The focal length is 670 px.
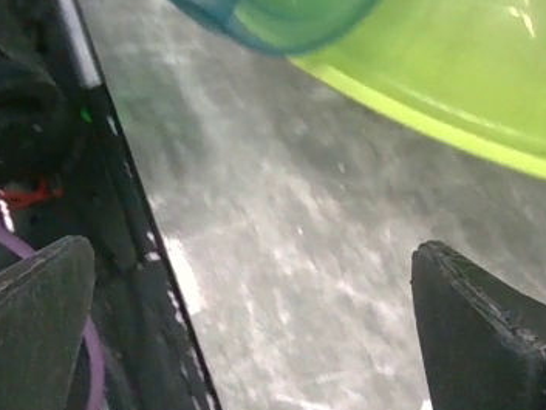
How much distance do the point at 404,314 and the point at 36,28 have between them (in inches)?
11.36

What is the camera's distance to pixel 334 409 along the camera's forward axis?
1.291 ft

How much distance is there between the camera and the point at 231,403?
40.2 cm

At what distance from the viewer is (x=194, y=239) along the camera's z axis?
41.1cm

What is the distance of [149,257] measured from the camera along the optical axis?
41.2cm

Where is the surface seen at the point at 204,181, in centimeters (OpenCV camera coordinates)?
(-4.2, -1.5, 41.2)

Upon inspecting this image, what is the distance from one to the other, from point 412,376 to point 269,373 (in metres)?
0.08

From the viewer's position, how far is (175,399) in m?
0.41

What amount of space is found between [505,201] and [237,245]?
0.16 meters

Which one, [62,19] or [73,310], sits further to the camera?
[62,19]

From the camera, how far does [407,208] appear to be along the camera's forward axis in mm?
394

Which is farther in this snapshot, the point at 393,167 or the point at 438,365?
the point at 393,167

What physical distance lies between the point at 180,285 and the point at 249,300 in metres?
0.04

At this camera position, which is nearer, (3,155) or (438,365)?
(438,365)

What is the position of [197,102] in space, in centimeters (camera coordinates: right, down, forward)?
(-4.7, -6.4, 41.5)

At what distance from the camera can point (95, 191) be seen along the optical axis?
0.42 m

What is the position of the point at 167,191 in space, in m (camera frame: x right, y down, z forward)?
(-0.065, -0.009, 0.415)

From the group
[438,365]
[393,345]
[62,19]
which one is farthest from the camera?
[62,19]

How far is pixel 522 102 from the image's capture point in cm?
38.3

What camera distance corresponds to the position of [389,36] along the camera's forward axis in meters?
0.40

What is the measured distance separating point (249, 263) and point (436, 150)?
0.13 m

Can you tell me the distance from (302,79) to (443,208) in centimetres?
11.4

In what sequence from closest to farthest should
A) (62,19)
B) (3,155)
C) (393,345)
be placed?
(3,155) < (393,345) < (62,19)
